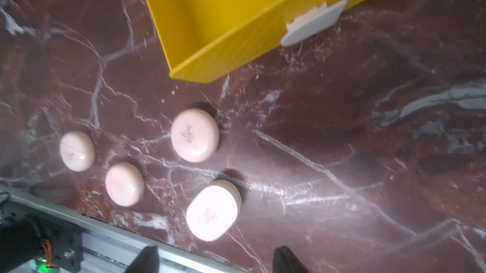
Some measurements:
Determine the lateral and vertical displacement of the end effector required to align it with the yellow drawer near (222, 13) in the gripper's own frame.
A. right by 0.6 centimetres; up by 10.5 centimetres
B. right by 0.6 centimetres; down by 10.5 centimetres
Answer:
A. right by 0.6 centimetres; up by 10.5 centimetres
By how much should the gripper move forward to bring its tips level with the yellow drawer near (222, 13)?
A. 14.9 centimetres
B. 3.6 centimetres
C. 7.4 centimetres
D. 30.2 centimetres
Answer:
A. 14.9 centimetres
